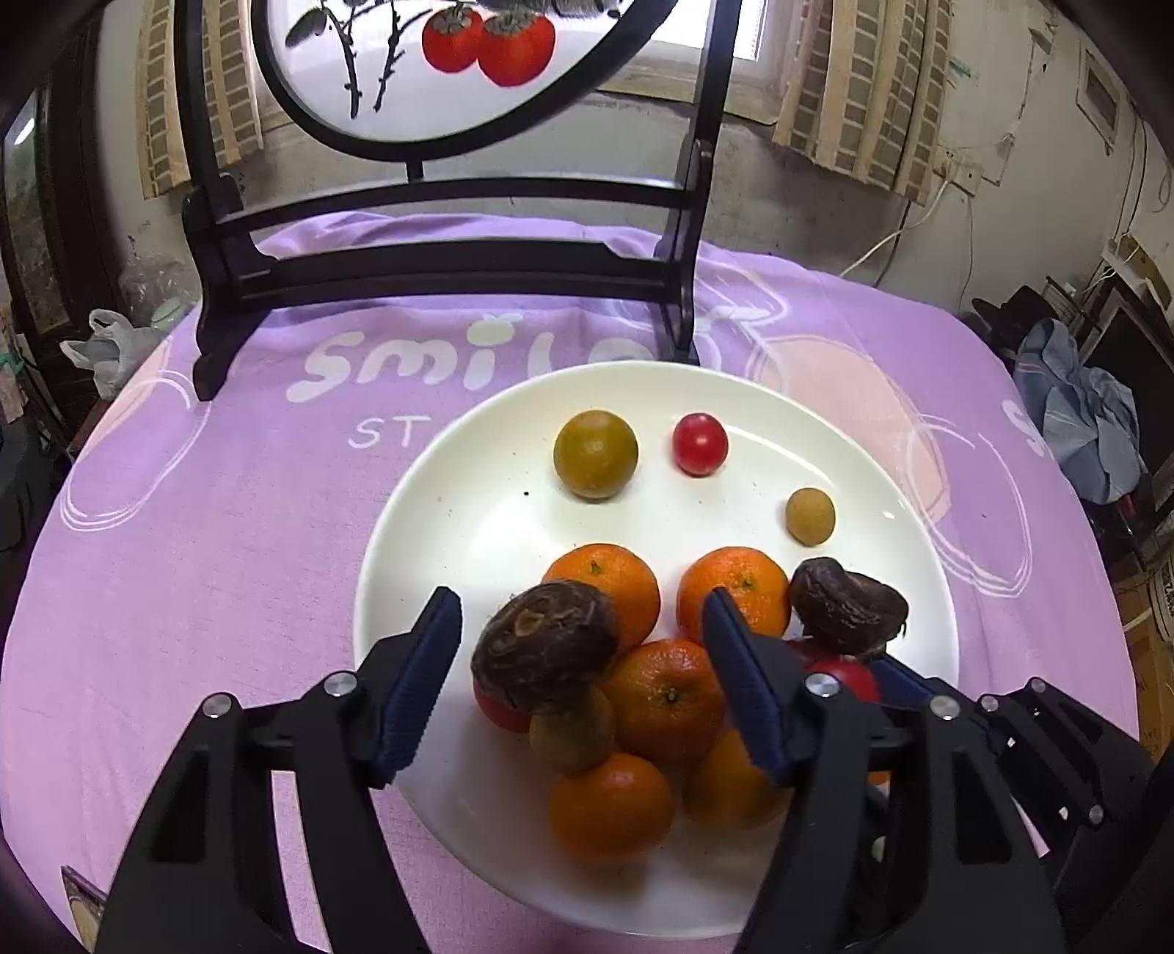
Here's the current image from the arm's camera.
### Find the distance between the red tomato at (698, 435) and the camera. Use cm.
Roughly 21.0 cm from the viewpoint.

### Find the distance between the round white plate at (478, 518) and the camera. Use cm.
Roughly 19.4 cm from the viewpoint.

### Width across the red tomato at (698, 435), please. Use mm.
Just about 28 mm.

